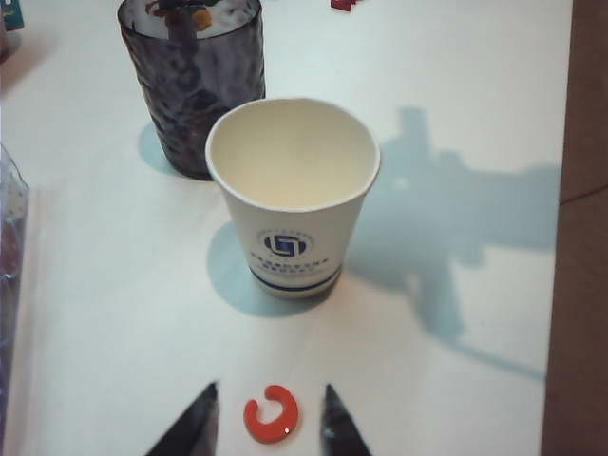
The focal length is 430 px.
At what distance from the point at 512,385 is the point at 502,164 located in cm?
15.9

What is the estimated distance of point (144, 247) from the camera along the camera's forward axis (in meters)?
0.252

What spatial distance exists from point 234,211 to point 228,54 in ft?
0.318

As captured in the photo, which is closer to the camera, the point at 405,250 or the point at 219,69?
the point at 219,69

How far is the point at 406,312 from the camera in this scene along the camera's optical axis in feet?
0.757

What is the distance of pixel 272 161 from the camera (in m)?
0.221

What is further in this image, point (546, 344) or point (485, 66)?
point (485, 66)

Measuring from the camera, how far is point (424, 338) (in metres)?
0.222

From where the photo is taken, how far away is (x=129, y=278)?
239mm

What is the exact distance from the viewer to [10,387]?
0.657ft

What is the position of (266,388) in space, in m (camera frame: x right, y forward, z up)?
(-0.021, 0.203, -0.075)

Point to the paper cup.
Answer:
(293, 204)

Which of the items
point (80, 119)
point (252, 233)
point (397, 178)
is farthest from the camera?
point (80, 119)

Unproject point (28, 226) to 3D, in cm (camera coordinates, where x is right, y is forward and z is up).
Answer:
(-17.0, 26.0, 0.2)

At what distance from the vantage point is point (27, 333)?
8.55 inches

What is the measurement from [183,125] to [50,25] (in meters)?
0.269

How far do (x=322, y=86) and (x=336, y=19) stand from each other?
0.388 ft

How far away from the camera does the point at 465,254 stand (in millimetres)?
256
